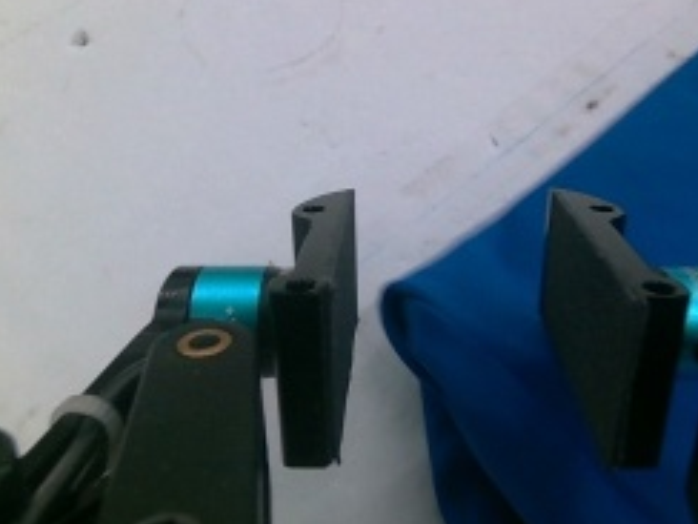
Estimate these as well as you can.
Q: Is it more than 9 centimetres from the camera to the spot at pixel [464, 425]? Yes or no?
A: Yes
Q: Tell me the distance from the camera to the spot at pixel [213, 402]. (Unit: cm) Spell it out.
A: Six centimetres
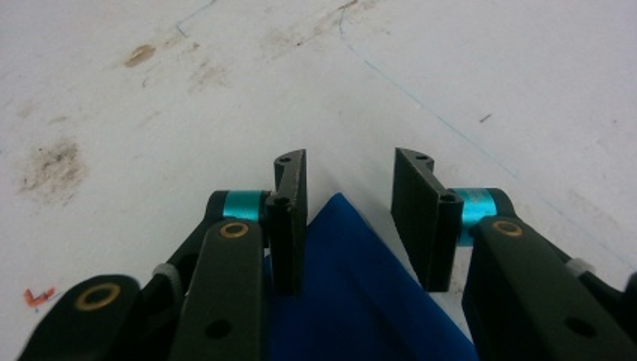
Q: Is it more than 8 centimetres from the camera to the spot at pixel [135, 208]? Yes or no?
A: Yes
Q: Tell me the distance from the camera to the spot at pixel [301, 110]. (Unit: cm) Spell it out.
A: Thirteen centimetres
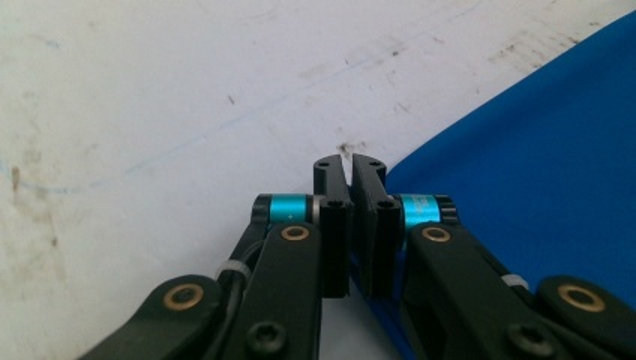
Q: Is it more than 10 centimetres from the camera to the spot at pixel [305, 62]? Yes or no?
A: Yes
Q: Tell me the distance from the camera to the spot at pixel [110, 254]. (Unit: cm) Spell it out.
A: Eleven centimetres
